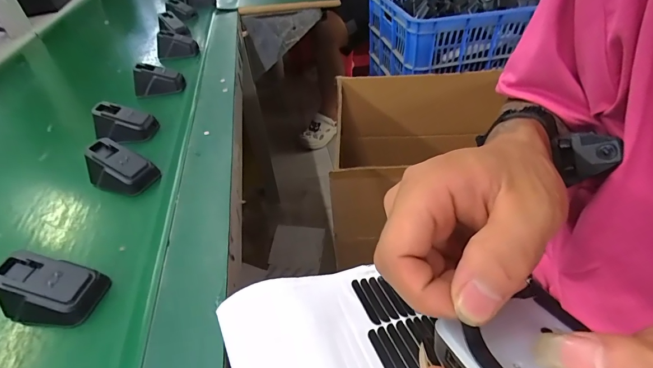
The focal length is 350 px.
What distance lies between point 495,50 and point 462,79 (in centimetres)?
10.9

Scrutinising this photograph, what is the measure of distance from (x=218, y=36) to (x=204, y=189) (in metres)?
0.472

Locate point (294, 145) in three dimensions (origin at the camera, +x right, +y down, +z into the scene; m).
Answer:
(-0.162, -0.197, 1.778)

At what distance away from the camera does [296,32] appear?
0.877 m

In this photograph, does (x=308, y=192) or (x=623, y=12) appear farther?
(x=308, y=192)

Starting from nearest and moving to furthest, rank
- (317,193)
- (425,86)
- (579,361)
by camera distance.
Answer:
(579,361), (425,86), (317,193)

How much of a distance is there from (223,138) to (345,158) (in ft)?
1.912

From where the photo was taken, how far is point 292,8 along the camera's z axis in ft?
2.767

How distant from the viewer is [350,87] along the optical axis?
0.841 meters

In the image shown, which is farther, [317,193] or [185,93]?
[317,193]

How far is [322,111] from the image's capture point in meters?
1.607

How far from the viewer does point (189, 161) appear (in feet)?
1.330

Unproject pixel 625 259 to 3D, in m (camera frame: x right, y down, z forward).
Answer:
(0.229, 0.057, 0.270)

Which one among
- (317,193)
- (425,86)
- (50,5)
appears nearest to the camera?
(425,86)

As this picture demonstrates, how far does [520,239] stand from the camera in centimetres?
13.9

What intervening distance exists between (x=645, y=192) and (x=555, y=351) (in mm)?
180

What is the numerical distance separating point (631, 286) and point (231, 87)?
0.509 metres

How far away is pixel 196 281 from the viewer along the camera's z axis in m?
0.280

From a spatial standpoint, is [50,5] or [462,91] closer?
[462,91]

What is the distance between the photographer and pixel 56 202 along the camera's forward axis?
2.982 ft

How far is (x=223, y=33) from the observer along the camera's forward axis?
0.733 m

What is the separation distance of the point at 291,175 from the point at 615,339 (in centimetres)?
134.1

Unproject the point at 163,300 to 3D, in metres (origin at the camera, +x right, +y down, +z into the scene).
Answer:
(-0.123, 0.088, 0.271)
